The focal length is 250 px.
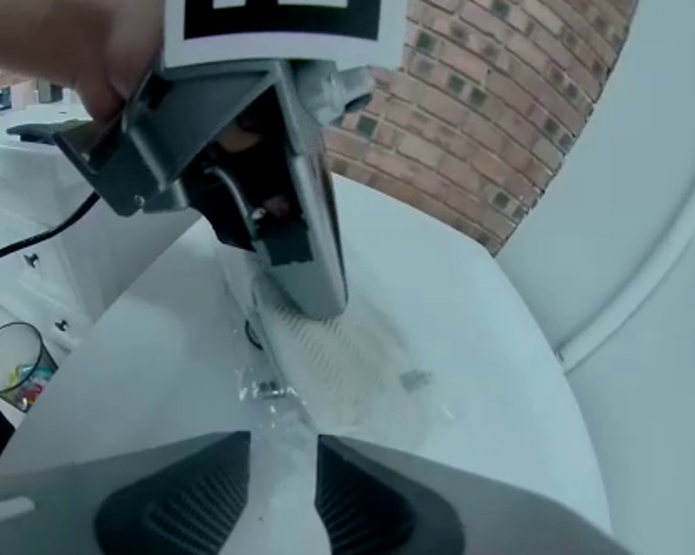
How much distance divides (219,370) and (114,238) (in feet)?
1.312

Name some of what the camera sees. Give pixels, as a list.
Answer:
- waste bin (14, 365)

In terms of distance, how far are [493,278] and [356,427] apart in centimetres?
51.7

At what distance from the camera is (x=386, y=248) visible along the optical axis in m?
0.383

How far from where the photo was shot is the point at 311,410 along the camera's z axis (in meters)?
0.124

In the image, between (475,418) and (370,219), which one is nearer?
(475,418)

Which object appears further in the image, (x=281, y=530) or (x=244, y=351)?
(x=244, y=351)

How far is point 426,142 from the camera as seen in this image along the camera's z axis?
0.624 metres

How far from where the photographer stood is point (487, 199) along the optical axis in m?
0.696

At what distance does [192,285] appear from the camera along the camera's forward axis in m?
0.172

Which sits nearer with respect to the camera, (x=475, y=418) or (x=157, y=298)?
(x=157, y=298)

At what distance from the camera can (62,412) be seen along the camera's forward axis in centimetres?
6.4

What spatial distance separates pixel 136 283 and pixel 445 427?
0.875ft

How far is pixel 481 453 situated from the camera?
0.573 ft

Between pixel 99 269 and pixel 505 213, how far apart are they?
988 millimetres

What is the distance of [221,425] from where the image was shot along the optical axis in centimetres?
10.7

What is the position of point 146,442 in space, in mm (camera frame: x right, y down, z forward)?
(-95, 80, 81)

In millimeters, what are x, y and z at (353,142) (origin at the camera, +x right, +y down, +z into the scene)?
(25, -345, 629)
